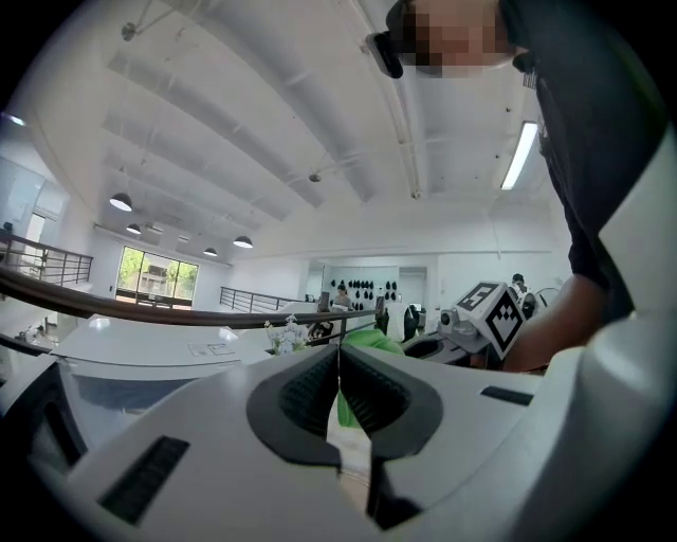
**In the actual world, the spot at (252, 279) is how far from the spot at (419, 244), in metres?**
Approximately 5.02 m.

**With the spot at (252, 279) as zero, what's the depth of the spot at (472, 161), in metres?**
Approximately -3.15 m.

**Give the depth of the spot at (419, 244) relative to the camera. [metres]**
Approximately 2.96 m.

